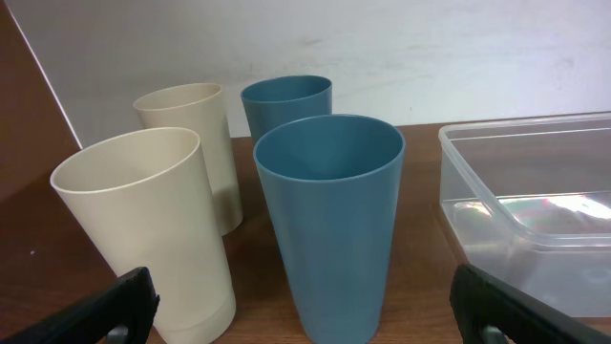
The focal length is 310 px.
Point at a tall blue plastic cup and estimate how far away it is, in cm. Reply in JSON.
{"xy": [329, 157], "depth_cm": 24.0}
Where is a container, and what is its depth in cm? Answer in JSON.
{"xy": [525, 197], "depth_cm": 37.7}
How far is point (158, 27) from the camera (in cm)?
54.7
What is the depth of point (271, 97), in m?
0.337
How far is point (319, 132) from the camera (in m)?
0.232
